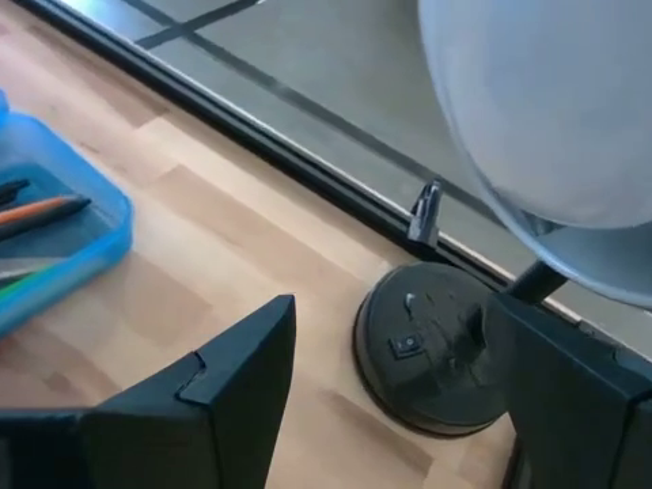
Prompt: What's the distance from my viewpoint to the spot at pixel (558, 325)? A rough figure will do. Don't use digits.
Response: eight centimetres

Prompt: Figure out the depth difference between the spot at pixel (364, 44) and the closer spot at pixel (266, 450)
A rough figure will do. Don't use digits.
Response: two hundred thirty-four centimetres

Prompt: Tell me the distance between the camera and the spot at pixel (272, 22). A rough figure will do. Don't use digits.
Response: two hundred thirty-two centimetres

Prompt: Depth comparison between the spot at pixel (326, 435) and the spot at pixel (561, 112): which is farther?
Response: the spot at pixel (326, 435)

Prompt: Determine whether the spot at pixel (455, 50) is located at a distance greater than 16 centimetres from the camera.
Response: no

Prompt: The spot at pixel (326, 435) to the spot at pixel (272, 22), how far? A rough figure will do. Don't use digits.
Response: two hundred forty-three centimetres

